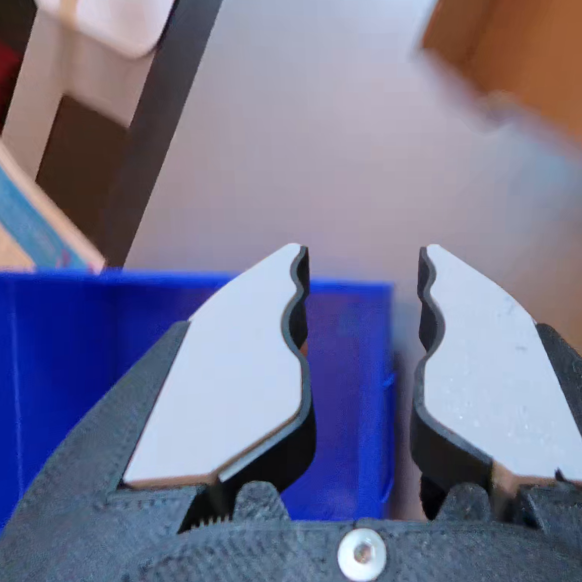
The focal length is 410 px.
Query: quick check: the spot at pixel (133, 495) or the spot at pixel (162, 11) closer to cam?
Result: the spot at pixel (133, 495)
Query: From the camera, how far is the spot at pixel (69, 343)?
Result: 398 mm
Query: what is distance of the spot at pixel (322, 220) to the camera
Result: 311 mm
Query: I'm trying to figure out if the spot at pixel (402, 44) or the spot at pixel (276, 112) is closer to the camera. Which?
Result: the spot at pixel (402, 44)
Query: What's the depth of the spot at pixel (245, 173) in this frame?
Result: 340 mm
